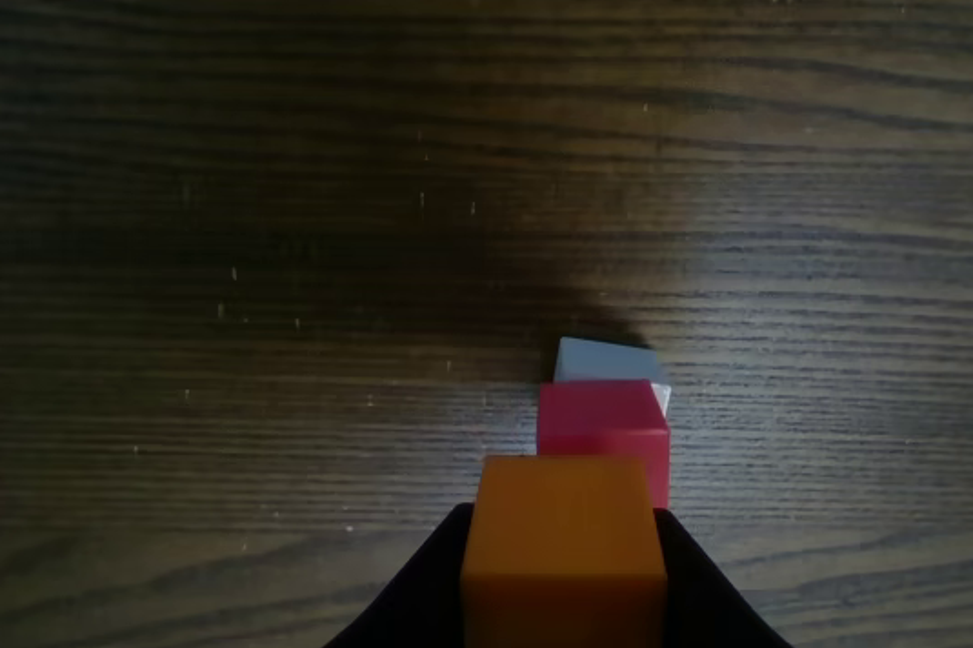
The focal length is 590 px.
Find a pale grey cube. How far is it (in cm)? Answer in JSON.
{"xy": [606, 363], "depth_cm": 15.3}
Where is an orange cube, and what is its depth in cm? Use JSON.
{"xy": [564, 556], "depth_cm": 7.7}
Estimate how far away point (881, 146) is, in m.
0.149
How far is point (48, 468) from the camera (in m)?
0.167
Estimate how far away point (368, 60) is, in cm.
14.1
